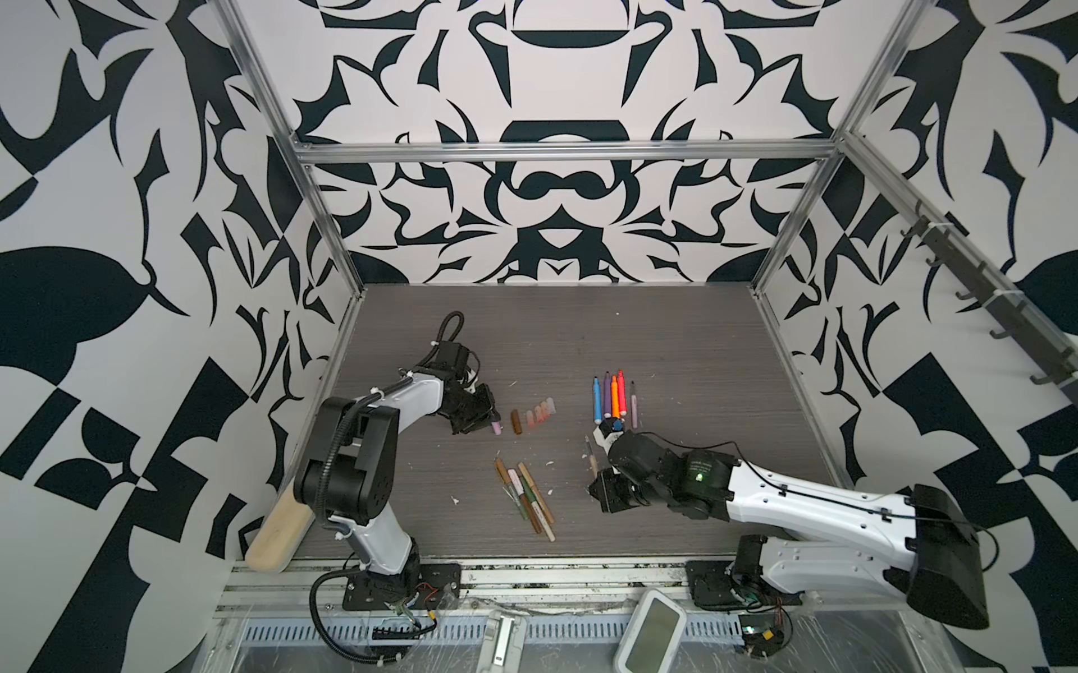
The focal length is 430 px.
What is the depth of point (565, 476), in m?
0.892
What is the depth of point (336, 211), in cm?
108.6
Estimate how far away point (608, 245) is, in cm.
118.0
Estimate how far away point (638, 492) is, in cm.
64.4
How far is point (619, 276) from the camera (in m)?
1.264
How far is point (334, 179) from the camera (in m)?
1.012
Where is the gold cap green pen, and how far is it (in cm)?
(501, 470), 88.4 cm
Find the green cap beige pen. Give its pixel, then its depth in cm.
(538, 510), 83.0 cm
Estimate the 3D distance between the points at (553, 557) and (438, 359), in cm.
42.8
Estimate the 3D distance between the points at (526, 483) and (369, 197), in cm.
77.6
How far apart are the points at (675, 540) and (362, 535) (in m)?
0.565
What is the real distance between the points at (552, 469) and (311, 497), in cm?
51.3
